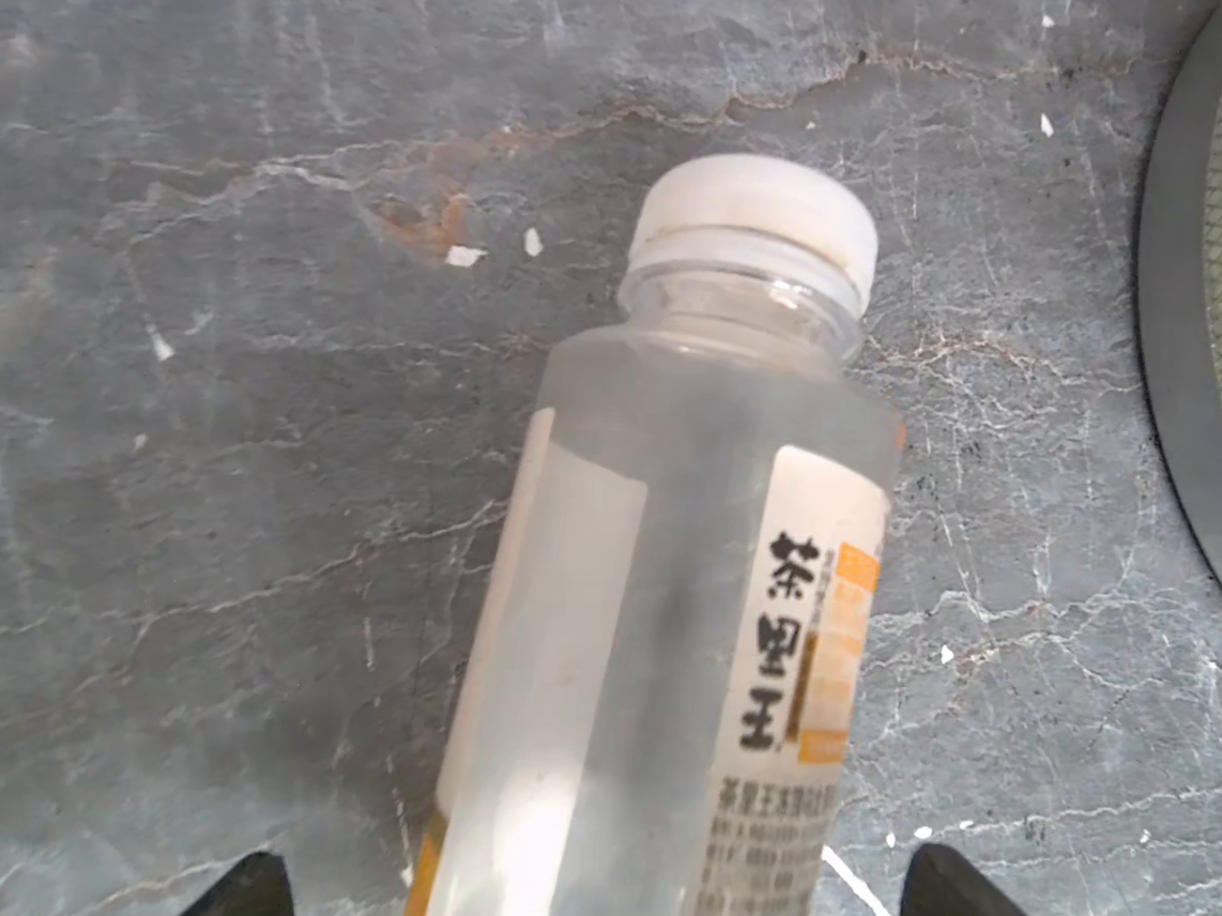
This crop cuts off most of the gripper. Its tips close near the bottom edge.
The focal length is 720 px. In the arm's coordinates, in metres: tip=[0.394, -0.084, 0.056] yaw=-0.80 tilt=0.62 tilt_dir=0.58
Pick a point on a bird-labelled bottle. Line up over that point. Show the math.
Bird-labelled bottle: pixel (676, 874)
Where the gripper would land: (595, 906)
Gap right in the image: about 0.008 m
Gap up in the image: about 0.008 m
Image right, in the arm's axes = (cos(yaw), sin(yaw)) = (cos(-0.80), sin(-0.80)) = (0.697, -0.717)
Image up, in the arm's axes = (-sin(yaw), cos(yaw)) = (0.717, 0.697)
Move = gap right * image right + gap up * image up = 0.008 * (0.697, -0.717) + 0.008 * (0.717, 0.697) = (0.011, 0.000) m
Target = tip + move = (0.394, -0.084) + (0.011, 0.000) = (0.405, -0.084) m
Distance to move = sqrt(0.011^2 + 0.000^2) = 0.011 m
Lined up already (within 0.02 m)? 0.011 < 0.02, so yes
